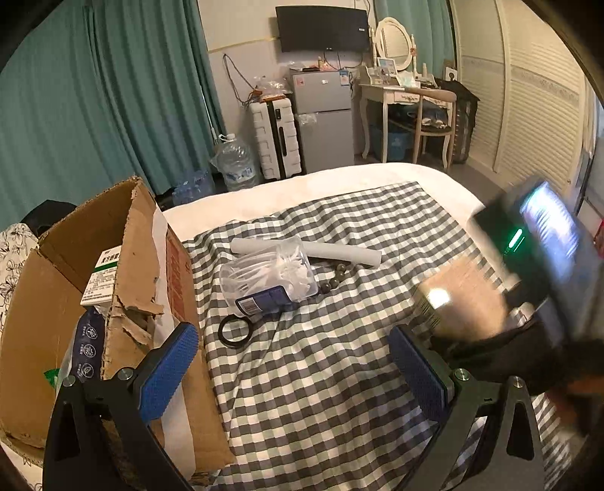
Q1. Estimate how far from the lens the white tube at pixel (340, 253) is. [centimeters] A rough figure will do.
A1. 27 cm

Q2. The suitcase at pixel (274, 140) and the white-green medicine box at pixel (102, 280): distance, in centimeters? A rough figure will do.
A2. 145 cm

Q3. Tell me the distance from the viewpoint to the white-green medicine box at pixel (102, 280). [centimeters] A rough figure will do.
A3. 17 cm

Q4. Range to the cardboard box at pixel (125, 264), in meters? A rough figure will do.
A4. 0.11 m

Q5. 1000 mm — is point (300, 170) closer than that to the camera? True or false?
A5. false

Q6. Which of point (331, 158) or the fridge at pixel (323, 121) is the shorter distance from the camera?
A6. the fridge at pixel (323, 121)

